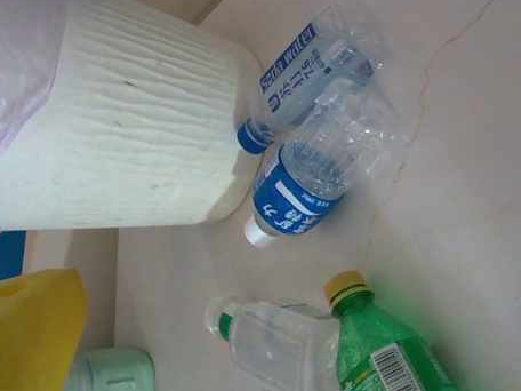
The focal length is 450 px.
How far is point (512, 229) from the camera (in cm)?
26.2
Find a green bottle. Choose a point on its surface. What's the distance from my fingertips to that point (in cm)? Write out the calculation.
Where the fingertips would meet: at (305, 293), depth: about 9.4 cm
Green bottle: at (389, 367), depth: about 25.1 cm
Forward = object depth - fingertip depth = 25.1 - 9.4 = 15.7 cm
Right of the fingertips: about 4.9 cm
Down from the fingertips: about 9.8 cm
Distance = sqrt(forward^2 + right^2 + down^2) = sqrt(15.7^2 + 4.9^2 + 9.8^2) = 19.1 cm
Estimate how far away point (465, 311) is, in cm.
27.5
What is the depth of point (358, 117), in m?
0.305
